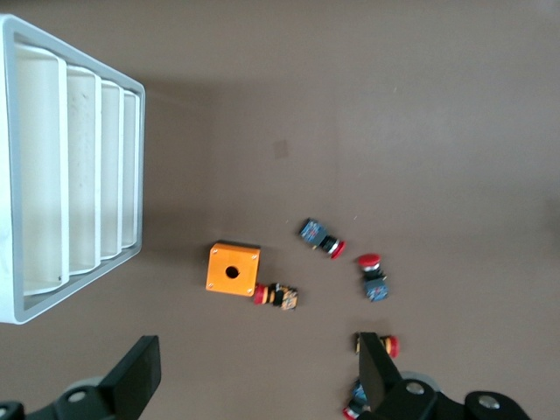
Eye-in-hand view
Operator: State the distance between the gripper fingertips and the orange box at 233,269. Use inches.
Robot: approx 15.7 inches
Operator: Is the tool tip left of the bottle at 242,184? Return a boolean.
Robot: I can't answer that: there isn't a bottle in the photo.
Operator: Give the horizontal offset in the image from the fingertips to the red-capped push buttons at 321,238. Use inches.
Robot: My estimate is 3.0 inches to the right.
